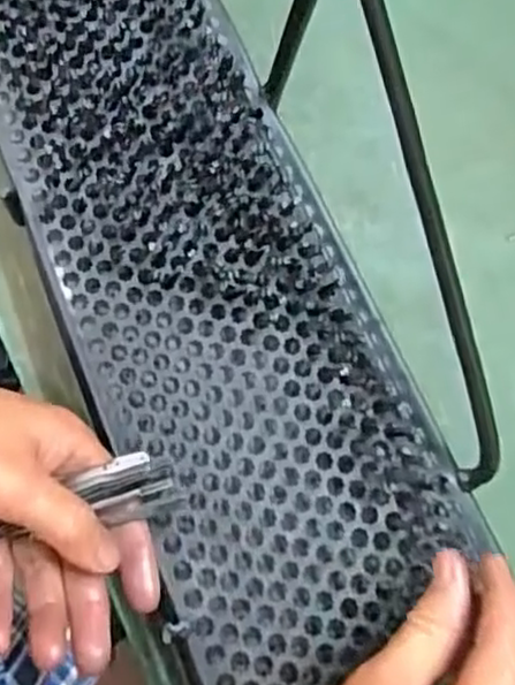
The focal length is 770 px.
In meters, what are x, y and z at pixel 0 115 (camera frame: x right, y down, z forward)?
(-0.137, -0.120, 0.384)

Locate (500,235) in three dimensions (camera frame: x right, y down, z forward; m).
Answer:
(0.143, -0.066, 0.473)

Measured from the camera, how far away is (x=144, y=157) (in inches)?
15.30

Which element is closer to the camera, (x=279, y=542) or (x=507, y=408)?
(x=279, y=542)

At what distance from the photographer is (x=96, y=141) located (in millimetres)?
385

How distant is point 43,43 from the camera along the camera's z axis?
15.11 inches

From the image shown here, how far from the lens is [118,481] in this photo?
1.079 feet

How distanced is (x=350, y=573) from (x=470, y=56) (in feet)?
1.027

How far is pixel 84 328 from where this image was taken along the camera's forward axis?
0.374 meters

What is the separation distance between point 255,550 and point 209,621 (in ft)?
0.115

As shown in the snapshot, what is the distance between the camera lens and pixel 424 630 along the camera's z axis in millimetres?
317

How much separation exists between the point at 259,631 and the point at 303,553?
3.8 cm

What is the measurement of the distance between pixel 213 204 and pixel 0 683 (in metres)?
0.267

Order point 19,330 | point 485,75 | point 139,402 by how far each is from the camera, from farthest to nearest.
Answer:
1. point 485,75
2. point 19,330
3. point 139,402

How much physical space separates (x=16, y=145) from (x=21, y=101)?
0.025 metres

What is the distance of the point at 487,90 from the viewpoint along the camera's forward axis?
18.75 inches

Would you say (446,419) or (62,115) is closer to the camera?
(62,115)

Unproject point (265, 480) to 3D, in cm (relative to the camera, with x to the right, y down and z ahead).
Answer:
(0.2, 6.2, 37.7)

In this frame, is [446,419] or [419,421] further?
[446,419]

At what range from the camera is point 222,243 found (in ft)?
1.264

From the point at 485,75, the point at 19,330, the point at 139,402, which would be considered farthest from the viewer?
the point at 485,75

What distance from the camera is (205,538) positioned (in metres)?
0.367

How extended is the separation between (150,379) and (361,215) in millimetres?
177
